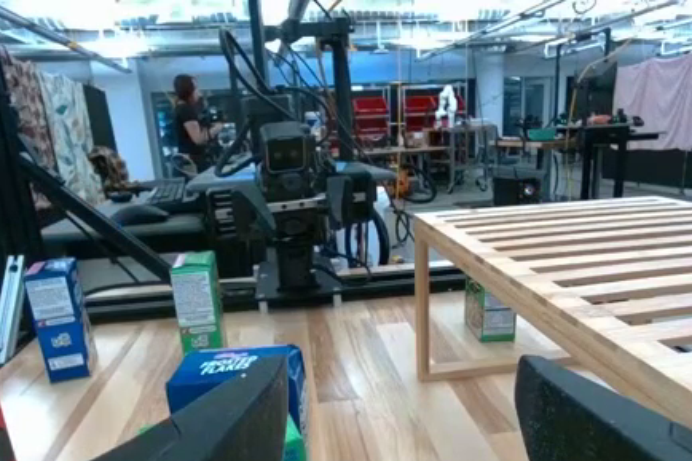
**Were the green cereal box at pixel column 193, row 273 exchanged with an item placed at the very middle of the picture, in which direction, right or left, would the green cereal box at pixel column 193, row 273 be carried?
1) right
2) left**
1

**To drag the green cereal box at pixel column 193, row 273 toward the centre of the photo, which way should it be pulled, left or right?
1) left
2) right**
2

